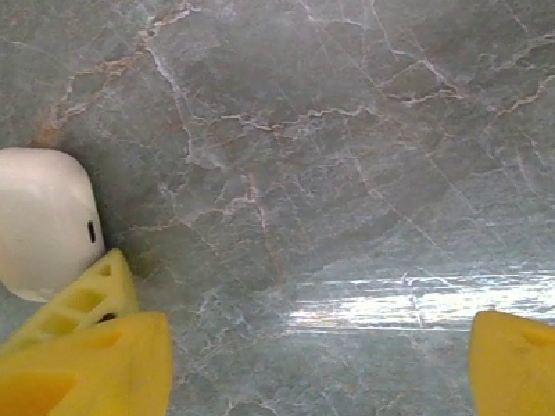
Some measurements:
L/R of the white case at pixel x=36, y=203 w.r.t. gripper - left
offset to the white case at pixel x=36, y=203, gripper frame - left 96 mm, down 30 mm, forward 86 mm
